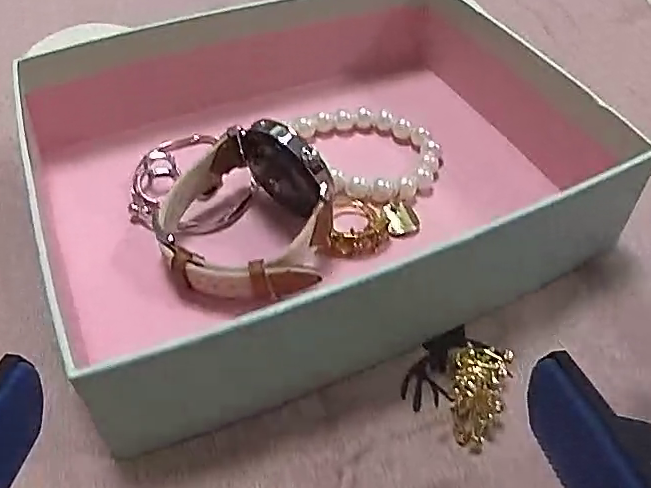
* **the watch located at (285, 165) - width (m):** 0.06
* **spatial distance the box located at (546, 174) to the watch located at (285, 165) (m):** 0.12
